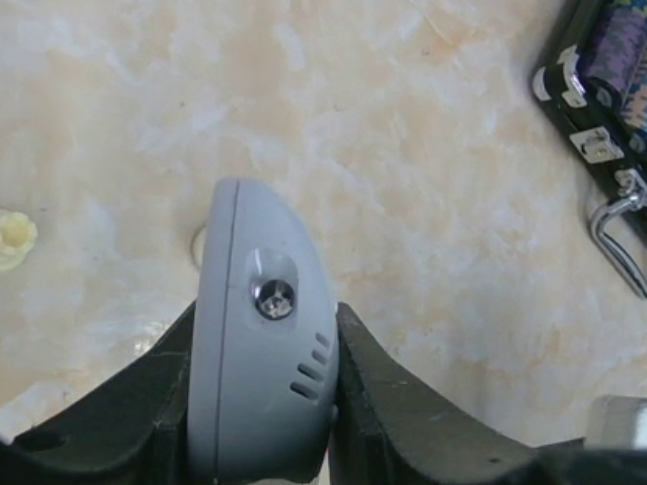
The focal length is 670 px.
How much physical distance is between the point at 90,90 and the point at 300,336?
0.728 feet

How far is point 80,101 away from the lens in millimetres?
272

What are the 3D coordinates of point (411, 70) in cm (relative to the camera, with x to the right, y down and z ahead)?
(5.0, -9.9, 39.0)

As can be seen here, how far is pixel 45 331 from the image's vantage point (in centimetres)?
25.8

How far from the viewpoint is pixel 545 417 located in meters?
0.440

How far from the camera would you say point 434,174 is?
39.5cm

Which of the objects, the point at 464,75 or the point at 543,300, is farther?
the point at 543,300

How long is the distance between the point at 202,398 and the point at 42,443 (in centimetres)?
2.2

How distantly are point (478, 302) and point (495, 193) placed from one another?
2.74 inches

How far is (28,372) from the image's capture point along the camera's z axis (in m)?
0.253

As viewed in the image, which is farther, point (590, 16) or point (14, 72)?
point (590, 16)

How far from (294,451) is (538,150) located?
1.326ft

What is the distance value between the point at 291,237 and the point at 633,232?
0.477 meters

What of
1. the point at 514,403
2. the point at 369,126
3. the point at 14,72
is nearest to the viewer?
the point at 14,72

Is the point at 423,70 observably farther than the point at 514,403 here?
No

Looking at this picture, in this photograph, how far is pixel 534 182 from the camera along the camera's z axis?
451 mm

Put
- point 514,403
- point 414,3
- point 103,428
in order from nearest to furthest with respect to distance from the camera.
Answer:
point 103,428 < point 414,3 < point 514,403

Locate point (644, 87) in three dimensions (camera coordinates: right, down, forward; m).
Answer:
(0.213, -0.103, 0.462)

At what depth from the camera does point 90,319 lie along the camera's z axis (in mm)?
269

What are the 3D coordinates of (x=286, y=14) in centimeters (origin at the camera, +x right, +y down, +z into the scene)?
(-1.9, -11.6, 33.9)

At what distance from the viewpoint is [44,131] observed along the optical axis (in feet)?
0.860

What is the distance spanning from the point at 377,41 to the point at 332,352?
0.310m

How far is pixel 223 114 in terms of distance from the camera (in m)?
0.313
